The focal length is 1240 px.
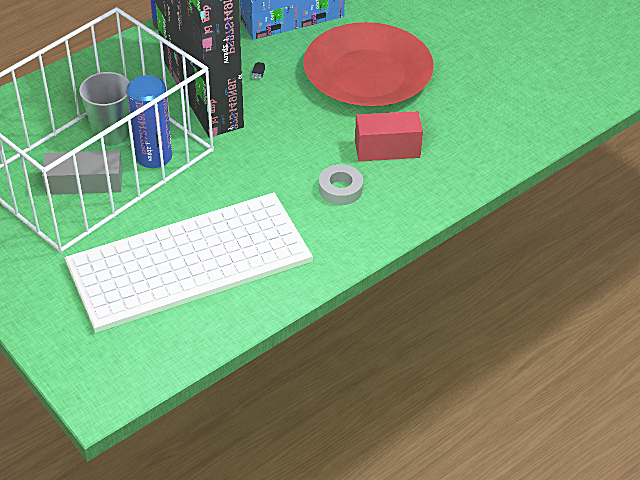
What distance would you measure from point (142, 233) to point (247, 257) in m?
0.149

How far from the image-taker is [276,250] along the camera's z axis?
64.75 inches

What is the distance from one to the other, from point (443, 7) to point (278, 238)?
59.2 centimetres

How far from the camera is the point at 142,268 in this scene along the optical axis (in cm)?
162.1

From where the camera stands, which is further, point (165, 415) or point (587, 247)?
point (587, 247)

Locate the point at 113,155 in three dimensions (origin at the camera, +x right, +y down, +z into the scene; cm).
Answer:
(-28.8, -11.8, 173.4)

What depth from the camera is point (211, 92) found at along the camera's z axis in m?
1.754

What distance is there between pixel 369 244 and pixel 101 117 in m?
0.422

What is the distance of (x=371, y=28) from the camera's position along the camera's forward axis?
6.437ft

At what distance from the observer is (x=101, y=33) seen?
297.6 centimetres

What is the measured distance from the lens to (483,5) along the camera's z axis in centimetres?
204.0

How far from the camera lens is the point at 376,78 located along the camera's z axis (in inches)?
74.99

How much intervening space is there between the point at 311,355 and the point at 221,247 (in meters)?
0.727

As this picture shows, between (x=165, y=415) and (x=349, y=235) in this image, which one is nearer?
(x=349, y=235)

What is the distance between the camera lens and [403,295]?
2.437 meters

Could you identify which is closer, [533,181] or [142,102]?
[142,102]

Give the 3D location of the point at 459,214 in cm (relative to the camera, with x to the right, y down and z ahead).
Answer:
(19.3, -3.5, 171.8)
